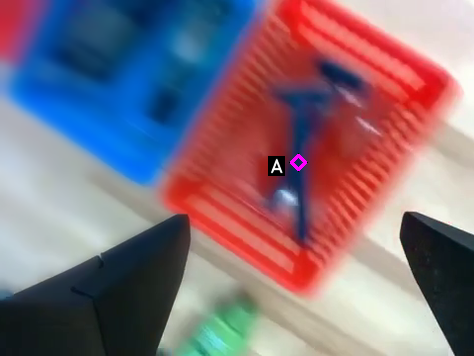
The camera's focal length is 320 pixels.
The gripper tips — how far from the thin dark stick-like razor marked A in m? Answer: 0.133 m
